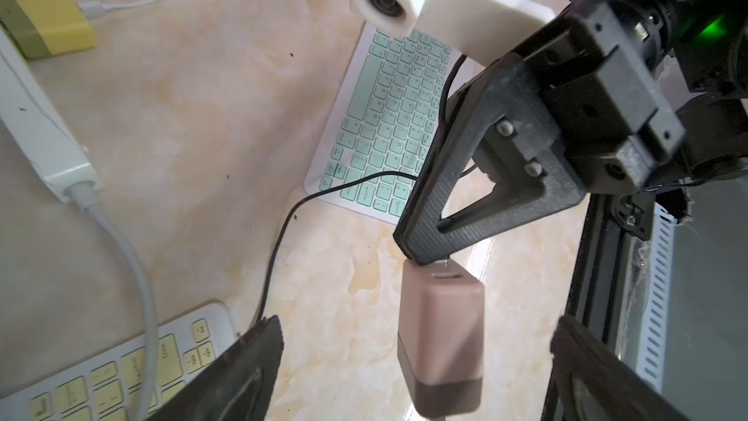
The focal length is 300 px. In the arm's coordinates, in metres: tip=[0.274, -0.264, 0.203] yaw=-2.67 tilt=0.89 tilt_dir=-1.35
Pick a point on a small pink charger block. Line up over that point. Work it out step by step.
Small pink charger block: at (439, 345)
Going straight down, the gripper lands at: (351, 311)
Offset right in the picture ≈ 0.012 m
Offset up in the picture ≈ -0.004 m
Picture right, in the arm's axes = (cos(yaw), sin(yaw)) = (cos(-2.67), sin(-2.67)) = (-0.891, -0.454)
Picture up, in the arm's axes = (-sin(yaw), cos(yaw)) = (0.454, -0.891)
Move = offset right × picture right + offset up × picture up = 0.012 × (-0.891, -0.454) + (-0.004) × (0.454, -0.891) = (-0.013, -0.002) m
Goal = tip + move = (0.274, -0.264) + (-0.013, -0.002) = (0.261, -0.266) m
Distance to move = √((-0.013)² + (-0.002)²) = 0.013 m
Lined up already (within 0.02 m)? 0.013 < 0.02, so yes
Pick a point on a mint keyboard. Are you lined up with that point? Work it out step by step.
Mint keyboard: at (389, 111)
Going straight down, the gripper lands at: (351, 311)
Offset right in the picture ≈ 0.028 m
Offset up in the picture ≈ 0.197 m
Picture right, in the arm's axes = (cos(yaw), sin(yaw)) = (cos(-2.67), sin(-2.67)) = (-0.891, -0.454)
Picture up, in the arm's axes = (-sin(yaw), cos(yaw)) = (0.454, -0.891)
Move = offset right × picture right + offset up × picture up = 0.028 × (-0.891, -0.454) + 0.197 × (0.454, -0.891) = (0.064, -0.188) m
Goal = tip + move = (0.274, -0.264) + (0.064, -0.188) = (0.338, -0.452) m
Distance to move = √(0.064² + (-0.188)²) = 0.199 m
Lined up (within 0.02 m)? 0.199 ≥ 0.02, so no
